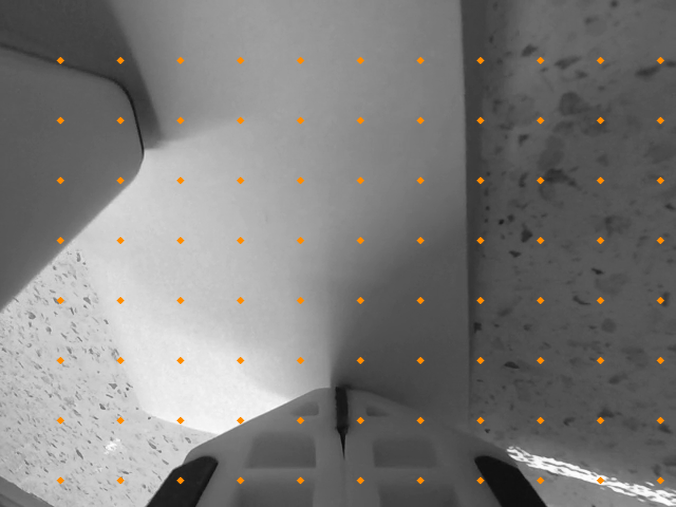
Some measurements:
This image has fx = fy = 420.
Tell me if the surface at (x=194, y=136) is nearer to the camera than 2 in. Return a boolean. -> false
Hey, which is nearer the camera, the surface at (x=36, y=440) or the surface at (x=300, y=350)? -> surface at (x=300, y=350)
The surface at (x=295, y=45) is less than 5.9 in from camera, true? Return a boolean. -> true
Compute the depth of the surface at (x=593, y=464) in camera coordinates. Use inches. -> 2.9
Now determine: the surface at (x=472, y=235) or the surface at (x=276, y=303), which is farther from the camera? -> surface at (x=276, y=303)
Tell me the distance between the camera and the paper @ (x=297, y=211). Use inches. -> 3.0
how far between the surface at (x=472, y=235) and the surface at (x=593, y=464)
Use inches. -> 1.9
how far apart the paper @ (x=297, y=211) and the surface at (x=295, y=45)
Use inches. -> 1.1
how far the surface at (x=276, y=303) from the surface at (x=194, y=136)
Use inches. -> 1.4
